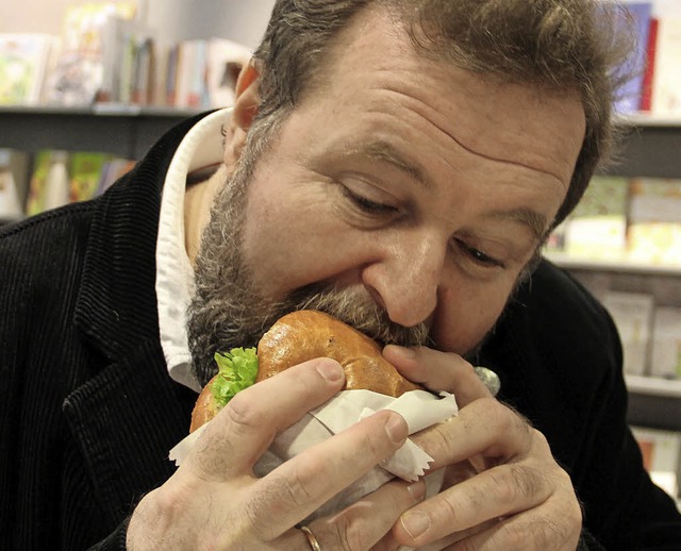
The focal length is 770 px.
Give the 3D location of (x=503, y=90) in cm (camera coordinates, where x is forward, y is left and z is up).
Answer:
(121, -26, 29)

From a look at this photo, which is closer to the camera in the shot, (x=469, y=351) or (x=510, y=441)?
(x=510, y=441)

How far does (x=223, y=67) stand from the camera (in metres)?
4.75

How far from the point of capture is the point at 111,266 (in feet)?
5.10

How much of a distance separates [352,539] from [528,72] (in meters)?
0.76

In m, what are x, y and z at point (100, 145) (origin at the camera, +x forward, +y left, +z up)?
(5.60, 1.75, 0.95)

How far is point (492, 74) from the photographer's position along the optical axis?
1203mm

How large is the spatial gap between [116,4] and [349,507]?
5.29 m

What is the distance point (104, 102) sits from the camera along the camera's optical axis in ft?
16.3

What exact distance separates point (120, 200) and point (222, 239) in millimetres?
384

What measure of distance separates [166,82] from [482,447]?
4311 millimetres

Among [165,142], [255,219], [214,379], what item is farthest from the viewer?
[165,142]

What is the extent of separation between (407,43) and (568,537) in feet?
2.69

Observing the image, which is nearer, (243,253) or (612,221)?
(243,253)

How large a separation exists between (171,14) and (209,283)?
447cm

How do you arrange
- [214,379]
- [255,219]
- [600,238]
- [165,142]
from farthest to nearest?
[600,238]
[165,142]
[255,219]
[214,379]

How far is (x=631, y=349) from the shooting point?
4172 millimetres

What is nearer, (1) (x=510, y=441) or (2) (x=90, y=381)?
(1) (x=510, y=441)

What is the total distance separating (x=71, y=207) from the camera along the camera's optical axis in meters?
1.70

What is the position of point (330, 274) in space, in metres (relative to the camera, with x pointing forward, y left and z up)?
(1.21, 0.02, 0.00)

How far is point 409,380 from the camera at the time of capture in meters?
1.13

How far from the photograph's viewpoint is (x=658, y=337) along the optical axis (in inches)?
165

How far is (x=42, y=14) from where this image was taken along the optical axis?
5.76 meters
